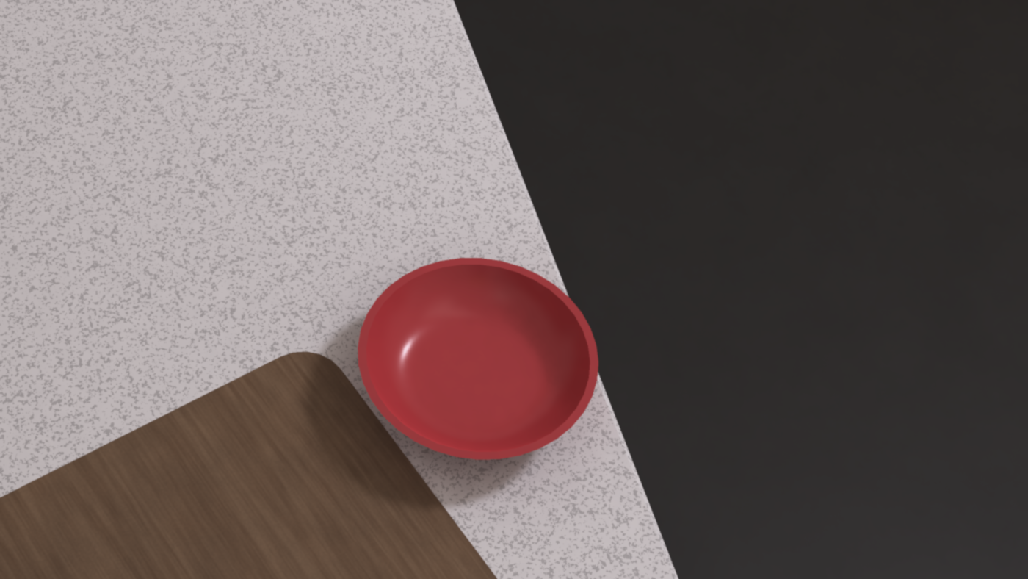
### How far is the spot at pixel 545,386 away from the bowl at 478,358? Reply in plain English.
The real-world distance between the spot at pixel 545,386 and the bowl at 478,358 is approximately 3 centimeters.

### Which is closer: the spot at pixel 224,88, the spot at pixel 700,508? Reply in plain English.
The nearer to the camera, of the spot at pixel 224,88 and the spot at pixel 700,508, is the spot at pixel 224,88.

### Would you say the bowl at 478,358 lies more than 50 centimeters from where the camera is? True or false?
True.

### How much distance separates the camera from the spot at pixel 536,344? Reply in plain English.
As far as I can tell, the spot at pixel 536,344 is 67 centimeters from the camera.

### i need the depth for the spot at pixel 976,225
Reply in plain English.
The spot at pixel 976,225 is at a depth of 159 centimeters.

